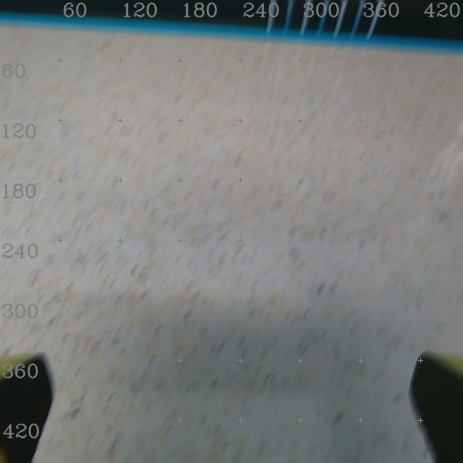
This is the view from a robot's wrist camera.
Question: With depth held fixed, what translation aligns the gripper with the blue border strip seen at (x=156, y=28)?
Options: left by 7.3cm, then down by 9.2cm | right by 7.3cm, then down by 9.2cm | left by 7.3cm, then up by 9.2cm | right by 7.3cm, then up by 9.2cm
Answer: left by 7.3cm, then up by 9.2cm

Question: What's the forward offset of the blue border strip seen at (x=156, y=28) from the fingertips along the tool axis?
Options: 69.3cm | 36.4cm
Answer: 36.4cm

